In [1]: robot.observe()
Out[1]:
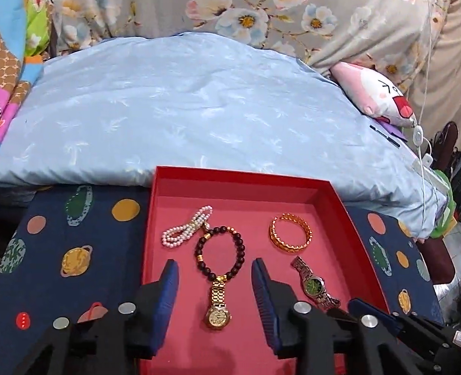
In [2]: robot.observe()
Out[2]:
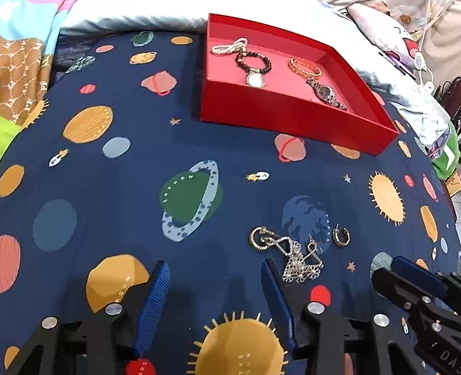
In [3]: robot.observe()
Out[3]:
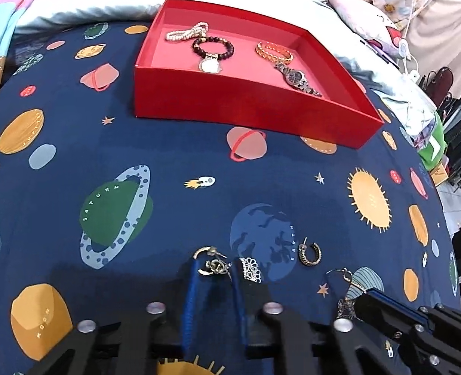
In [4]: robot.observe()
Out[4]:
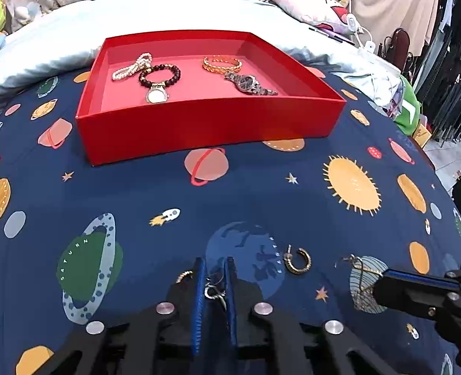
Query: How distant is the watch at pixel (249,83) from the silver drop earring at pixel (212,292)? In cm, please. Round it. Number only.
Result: 24
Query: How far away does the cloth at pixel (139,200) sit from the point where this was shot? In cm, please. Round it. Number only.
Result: 15
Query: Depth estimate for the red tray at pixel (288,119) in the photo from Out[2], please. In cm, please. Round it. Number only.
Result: 22
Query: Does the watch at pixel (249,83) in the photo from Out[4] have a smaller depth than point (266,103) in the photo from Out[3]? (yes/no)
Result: No.
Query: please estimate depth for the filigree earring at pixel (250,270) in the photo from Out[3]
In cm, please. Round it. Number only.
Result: 13
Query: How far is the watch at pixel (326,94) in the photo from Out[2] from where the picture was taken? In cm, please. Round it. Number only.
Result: 30
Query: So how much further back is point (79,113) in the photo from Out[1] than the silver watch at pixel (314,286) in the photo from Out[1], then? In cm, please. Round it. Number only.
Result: 9
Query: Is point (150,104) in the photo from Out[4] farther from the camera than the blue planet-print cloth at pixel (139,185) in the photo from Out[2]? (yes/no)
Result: No.
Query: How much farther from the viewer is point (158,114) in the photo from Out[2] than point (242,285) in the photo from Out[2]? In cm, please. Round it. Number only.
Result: 7
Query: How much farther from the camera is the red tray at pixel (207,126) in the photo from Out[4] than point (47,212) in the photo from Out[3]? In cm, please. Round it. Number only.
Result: 6
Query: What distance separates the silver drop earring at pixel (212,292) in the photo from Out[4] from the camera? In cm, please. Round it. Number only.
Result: 12
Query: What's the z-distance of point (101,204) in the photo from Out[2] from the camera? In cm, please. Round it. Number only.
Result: 15
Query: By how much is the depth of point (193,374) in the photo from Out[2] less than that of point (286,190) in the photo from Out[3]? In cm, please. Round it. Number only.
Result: 7
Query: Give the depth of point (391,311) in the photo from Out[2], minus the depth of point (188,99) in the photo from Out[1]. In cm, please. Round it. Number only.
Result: -27
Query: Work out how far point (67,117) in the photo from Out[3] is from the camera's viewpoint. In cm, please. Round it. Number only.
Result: 15
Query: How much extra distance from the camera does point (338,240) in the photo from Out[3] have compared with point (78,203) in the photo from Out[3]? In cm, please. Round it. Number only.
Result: 4
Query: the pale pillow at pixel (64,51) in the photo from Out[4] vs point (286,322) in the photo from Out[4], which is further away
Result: pale pillow at pixel (64,51) in the photo from Out[4]
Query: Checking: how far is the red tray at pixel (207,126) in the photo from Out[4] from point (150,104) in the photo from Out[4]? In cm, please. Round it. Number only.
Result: 5
